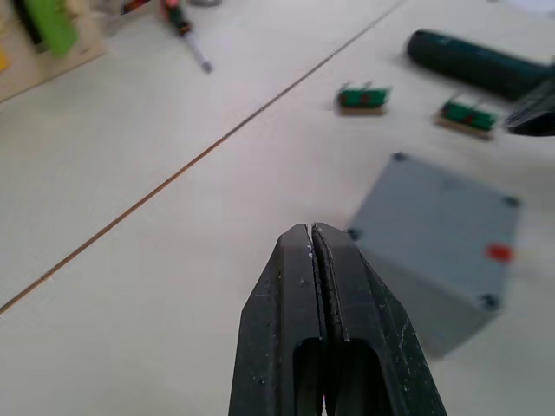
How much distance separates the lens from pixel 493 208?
175 mm

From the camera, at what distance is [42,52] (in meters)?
0.312

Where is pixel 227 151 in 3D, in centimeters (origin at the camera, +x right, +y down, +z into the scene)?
(-4.0, -4.4, 27.5)

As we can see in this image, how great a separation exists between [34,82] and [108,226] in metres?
0.199

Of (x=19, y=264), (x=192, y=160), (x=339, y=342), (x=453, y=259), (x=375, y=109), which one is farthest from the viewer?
(x=375, y=109)

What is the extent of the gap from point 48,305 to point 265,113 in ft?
0.718

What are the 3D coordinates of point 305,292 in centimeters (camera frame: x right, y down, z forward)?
(0.5, 1.7, 6.7)

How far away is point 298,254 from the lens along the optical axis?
77 millimetres

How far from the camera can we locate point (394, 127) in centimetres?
30.6

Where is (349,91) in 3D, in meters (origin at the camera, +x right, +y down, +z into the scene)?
(0.065, -0.106, 0.314)

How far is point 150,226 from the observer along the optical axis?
223 mm

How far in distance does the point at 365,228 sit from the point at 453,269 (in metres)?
0.042

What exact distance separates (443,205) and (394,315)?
5.15 inches

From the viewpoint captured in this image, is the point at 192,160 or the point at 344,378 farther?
the point at 192,160

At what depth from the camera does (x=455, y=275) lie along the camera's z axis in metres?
0.147

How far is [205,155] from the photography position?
0.271 metres

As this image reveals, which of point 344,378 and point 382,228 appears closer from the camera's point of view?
point 344,378

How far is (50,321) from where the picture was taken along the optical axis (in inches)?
7.10

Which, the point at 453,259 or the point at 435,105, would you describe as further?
the point at 435,105

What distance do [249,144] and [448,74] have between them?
0.241 meters

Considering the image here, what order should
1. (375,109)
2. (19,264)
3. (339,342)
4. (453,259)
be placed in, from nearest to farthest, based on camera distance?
1. (339,342)
2. (453,259)
3. (19,264)
4. (375,109)

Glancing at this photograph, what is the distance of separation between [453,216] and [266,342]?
144 millimetres

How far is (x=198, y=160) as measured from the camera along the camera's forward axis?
0.874ft
